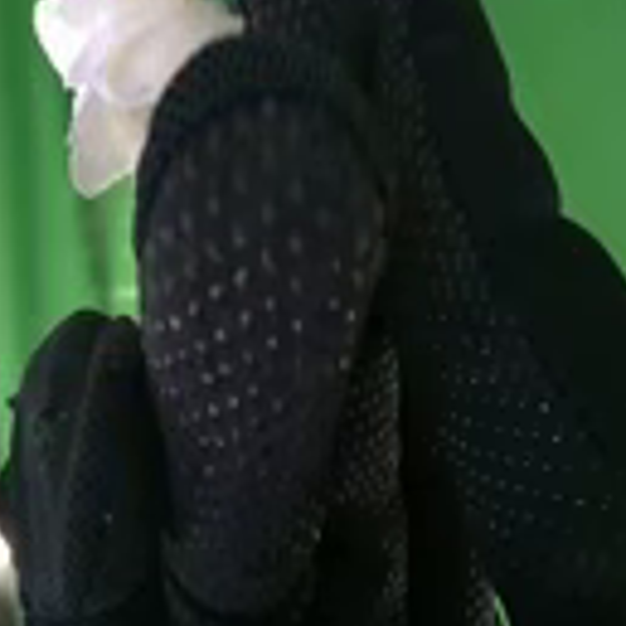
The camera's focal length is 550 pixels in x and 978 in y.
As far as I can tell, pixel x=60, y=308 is 1194 mm from the camera.
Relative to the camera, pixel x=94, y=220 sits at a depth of 1165 mm.
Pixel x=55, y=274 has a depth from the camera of 1188 mm.
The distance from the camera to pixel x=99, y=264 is 1176 mm.
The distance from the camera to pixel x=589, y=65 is 1116 mm.
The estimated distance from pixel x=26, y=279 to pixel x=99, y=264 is 171 mm.
